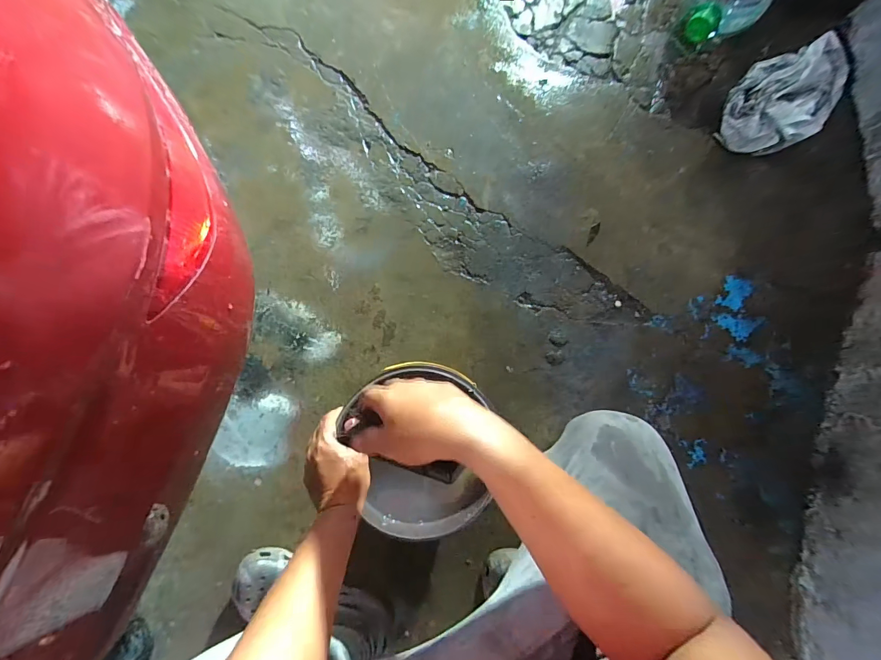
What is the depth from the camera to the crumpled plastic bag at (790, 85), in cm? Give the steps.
Opposite edges: (715, 135), (847, 77)
Physical size across the line of sight ≈ 28.2 cm
Size in the image = √((847 − 715)² + (135 − 77)²) = 144 px
Focal length ≈ 370 px
Distance = focal length × physical size / size in the image = 370 × 28.2 / 144 = 72.5 cm
